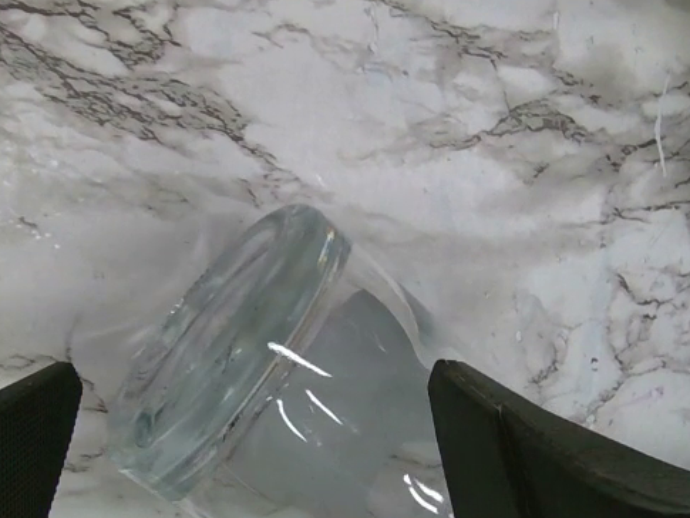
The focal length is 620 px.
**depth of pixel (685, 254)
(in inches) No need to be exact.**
The depth is 11 in.

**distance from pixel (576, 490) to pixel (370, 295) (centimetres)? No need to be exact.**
Around 15 cm, point to point.

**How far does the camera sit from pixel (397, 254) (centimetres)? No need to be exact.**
Depth: 24 cm.

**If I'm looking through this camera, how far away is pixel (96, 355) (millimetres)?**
It's about 209 mm away.

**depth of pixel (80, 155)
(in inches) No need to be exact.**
8 in.

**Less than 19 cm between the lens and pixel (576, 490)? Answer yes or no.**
yes

